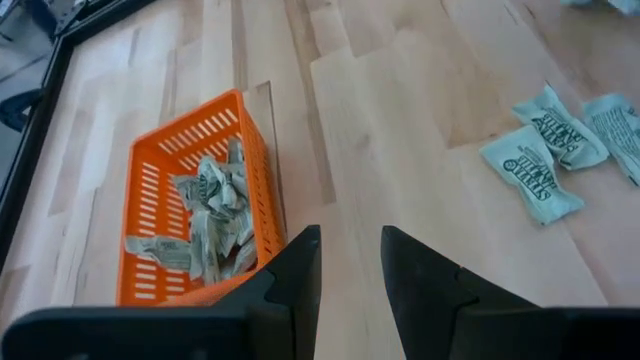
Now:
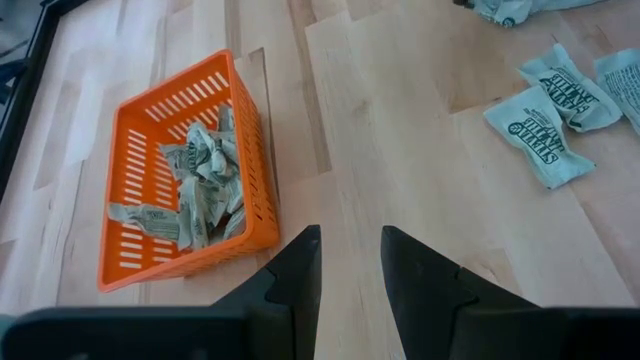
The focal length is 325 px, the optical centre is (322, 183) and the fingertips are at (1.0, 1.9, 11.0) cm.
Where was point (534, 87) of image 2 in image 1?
[527, 126]
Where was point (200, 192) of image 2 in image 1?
[212, 224]
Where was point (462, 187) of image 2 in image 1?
[461, 221]
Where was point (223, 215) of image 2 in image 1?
[233, 246]
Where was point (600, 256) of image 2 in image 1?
[593, 290]
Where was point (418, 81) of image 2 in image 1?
[418, 117]
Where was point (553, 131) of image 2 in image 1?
[545, 169]
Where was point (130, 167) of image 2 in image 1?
[144, 199]
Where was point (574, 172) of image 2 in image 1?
[566, 209]
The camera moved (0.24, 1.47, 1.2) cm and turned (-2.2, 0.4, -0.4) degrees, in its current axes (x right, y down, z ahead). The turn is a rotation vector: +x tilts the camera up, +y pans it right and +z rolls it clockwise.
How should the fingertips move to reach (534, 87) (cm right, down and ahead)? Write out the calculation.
In image 1: (527, 126)
Lens distortion: small
Without the rotation = (527, 126) rotated by (2.2, -0.4, 0.4) degrees = (526, 115)
Disparity in y = 115 - 87 = 28 px
Pixels from centre = 115 - 183 = -68 px
Depth = (focal length * move down - pixels from centre * move ahead) / disparity = (325 * 1.47 - (-68) * 1.2) / 28 = (477.75 - (-81.6)) / 28 = 559.35 / 28 = 20.0 cm
Right of the camera ~ 13.2 cm
Down from the camera ~ -6.0 cm
From the fingertips = (right, down, depth) - fingertips = (13.2, -6.0, 20.0) - (1.0, 1.9, 11.0) = (12.2, -7.9, 9.0) cm
If I closed now, would that point be between the fingertips? no
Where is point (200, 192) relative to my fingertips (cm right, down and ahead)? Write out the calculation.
In image 1: (212, 224)
Lens distortion: small
Without the rotation = (212, 224) rotated by (2.2, -0.4, 0.4) degrees = (210, 211)
Disparity in y = 211 - 192 = 19 px
Pixels from centre = 211 - 183 = 28 px
Depth = (focal length * move down - pixels from centre * move ahead) / disparity = (325 * 1.47 - 28 * 1.2) / 19 = (477.75 - 33.6) / 19 = 444.15 / 19 = 23.4 cm
Right of the camera = (x - centre x) * depth / focal length = (200 - 322) * 23.4 / 325 = -8.8 cm
Down from the camera = (y - centre y) * depth / focal length = (192 - 183) * 23.4 / 325 = 0.6 cm
From the fingertips = (right, down, depth) - fingertips = (-8.8, 0.6, 23.4) - (1.0, 1.9, 11.0) = (-9.8, -1.3, 12.4) cm
If I closed now, would that point be between the fingertips? no
